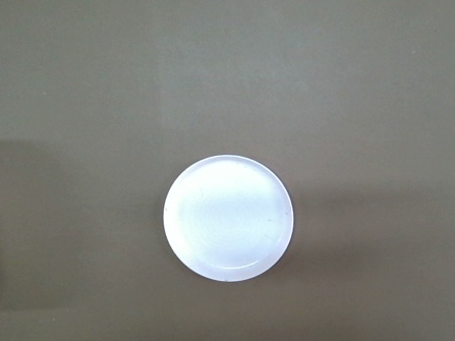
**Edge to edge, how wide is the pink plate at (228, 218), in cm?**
18.6cm

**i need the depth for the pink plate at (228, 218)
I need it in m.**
0.577m

